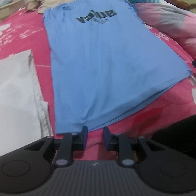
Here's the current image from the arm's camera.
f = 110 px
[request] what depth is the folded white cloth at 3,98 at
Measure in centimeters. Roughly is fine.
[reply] 12
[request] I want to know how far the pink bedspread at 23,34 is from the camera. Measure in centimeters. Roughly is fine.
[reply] 24
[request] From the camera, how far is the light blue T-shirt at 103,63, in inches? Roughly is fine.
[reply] 8
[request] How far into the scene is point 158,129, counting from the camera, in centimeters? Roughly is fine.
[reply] 16
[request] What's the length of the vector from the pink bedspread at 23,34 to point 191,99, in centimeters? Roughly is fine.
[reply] 51
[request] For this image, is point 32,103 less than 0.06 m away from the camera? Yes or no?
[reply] no
